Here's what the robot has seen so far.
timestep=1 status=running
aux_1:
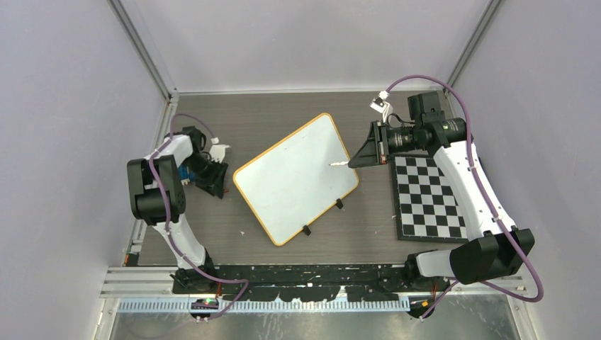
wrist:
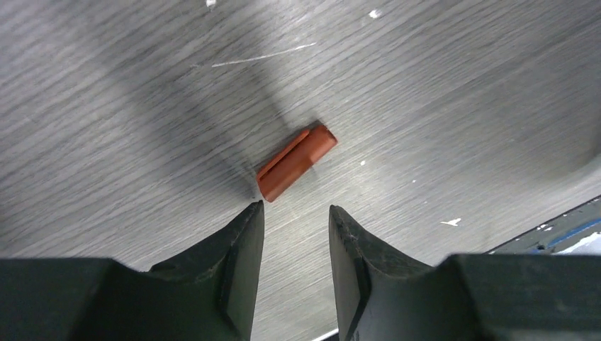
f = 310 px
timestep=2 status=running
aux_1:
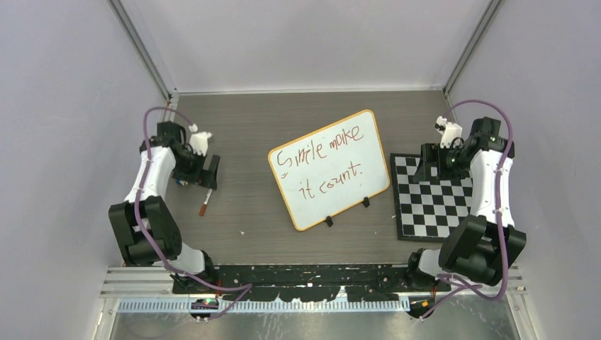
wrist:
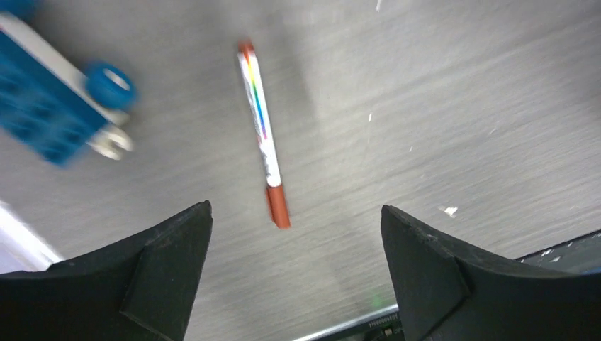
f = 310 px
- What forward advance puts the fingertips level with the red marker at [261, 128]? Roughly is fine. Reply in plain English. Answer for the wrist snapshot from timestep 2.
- For the fingertips to be even with the red marker at [261, 128], the arm must advance 8 cm.
